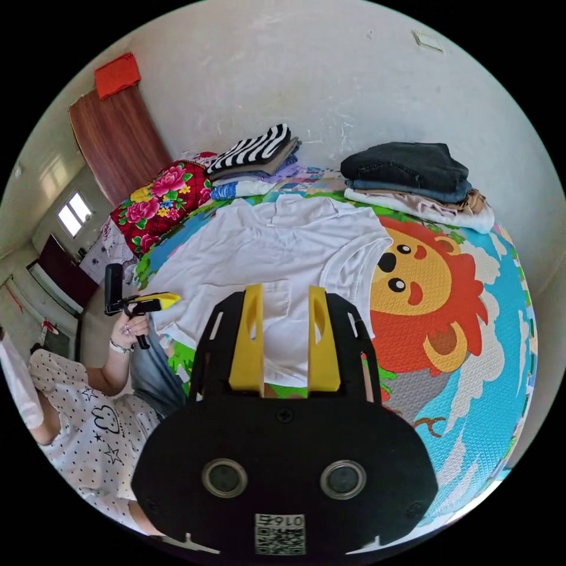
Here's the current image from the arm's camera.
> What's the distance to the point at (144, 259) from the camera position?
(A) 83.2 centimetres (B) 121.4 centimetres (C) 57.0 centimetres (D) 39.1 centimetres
A
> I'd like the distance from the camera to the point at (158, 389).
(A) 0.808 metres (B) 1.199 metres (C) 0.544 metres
C
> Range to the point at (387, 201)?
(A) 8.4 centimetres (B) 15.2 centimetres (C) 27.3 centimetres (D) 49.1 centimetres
D
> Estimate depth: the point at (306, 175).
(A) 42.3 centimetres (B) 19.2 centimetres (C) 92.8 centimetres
C
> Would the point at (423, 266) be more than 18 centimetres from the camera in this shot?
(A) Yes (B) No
A
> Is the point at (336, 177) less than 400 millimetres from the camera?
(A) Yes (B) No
B
